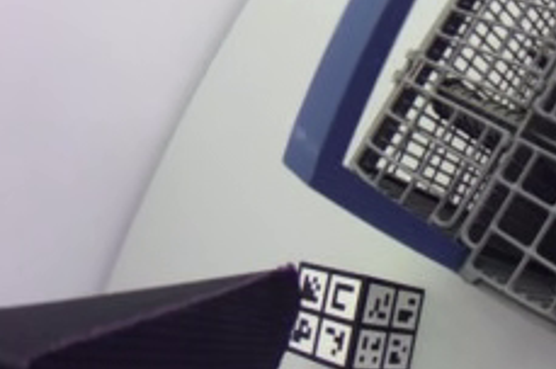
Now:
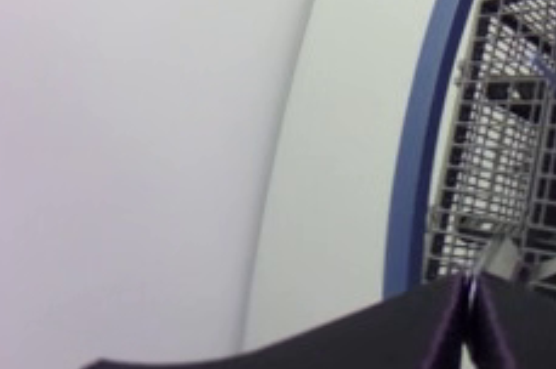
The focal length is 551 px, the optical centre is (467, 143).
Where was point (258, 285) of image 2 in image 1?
[195, 113]
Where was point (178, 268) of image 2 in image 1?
[116, 68]
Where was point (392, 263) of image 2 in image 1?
[328, 74]
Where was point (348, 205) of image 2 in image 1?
[318, 49]
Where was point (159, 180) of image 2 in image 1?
out of view
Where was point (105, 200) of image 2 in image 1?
out of view
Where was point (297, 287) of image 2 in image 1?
[233, 126]
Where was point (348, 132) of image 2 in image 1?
out of view
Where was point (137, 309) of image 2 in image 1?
[57, 100]
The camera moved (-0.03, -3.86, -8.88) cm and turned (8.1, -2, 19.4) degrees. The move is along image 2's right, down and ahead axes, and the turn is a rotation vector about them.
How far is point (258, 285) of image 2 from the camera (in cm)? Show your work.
In image 1: (195, 113)
Lens distortion: too large to triangulate
Estimated depth ~ 69.0 cm
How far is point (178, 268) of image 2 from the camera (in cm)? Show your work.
In image 1: (116, 68)
Lens distortion: too large to triangulate
Estimated depth ~ 63.6 cm
